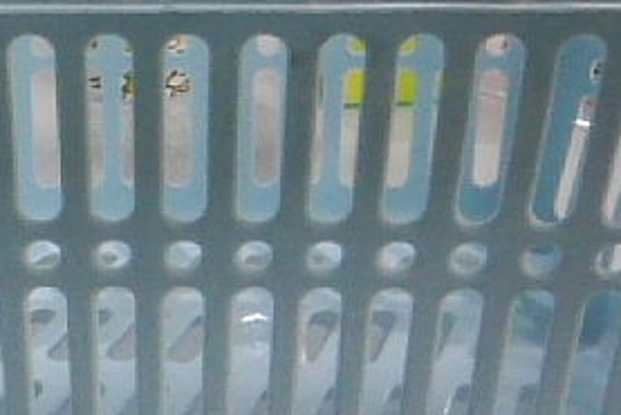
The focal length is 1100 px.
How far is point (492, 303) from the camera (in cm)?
30.2
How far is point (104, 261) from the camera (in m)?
0.299
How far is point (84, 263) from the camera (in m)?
0.299
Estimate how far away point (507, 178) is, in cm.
28.4
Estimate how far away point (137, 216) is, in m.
0.292
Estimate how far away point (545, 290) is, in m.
0.300
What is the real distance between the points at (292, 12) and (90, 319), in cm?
10.3
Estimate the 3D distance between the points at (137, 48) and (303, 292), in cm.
8.3
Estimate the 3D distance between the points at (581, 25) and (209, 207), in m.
0.102
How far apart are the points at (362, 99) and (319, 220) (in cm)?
3.6
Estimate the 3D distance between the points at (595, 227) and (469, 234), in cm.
3.3
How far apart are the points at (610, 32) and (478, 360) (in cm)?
9.9
